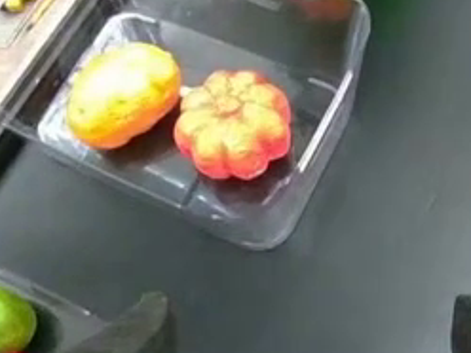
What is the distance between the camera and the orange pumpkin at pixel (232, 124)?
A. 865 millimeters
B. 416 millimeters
B.
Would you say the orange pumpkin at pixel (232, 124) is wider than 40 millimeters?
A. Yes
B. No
A.
